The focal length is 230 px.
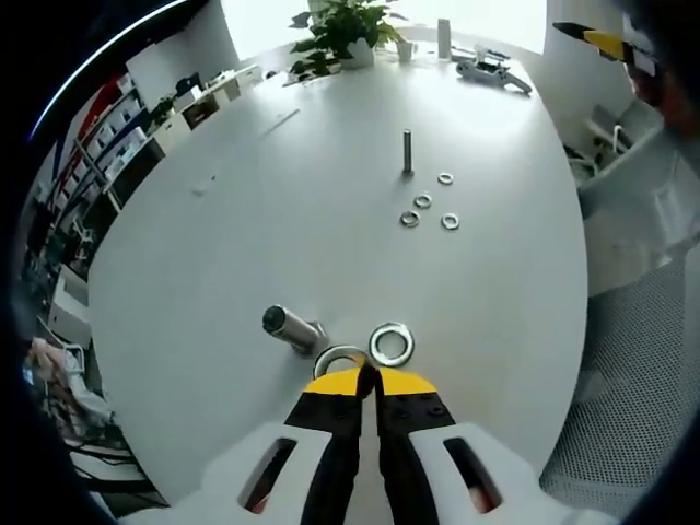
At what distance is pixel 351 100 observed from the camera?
417 millimetres

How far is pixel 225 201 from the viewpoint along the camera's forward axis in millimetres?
293

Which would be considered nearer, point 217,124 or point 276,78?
point 217,124

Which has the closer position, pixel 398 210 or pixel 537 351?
pixel 537 351

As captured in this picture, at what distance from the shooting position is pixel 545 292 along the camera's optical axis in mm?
173

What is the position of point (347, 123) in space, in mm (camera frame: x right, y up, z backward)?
(-34, 255, -354)

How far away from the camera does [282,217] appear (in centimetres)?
25.6

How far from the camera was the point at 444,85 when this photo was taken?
1.437ft

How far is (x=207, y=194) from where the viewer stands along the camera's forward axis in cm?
31.6

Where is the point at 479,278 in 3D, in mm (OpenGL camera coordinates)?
(102, -11, -191)

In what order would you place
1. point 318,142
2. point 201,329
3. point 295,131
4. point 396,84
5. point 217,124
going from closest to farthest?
point 201,329 < point 318,142 < point 295,131 < point 396,84 < point 217,124

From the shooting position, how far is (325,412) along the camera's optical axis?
68 mm

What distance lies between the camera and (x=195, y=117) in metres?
2.278

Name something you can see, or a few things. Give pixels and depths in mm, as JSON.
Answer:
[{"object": "washer", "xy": [336, 354], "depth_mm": 130}]

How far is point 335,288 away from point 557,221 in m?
0.272

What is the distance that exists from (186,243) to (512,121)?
2.039 feet

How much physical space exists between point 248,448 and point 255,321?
167 millimetres

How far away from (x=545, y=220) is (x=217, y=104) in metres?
3.996
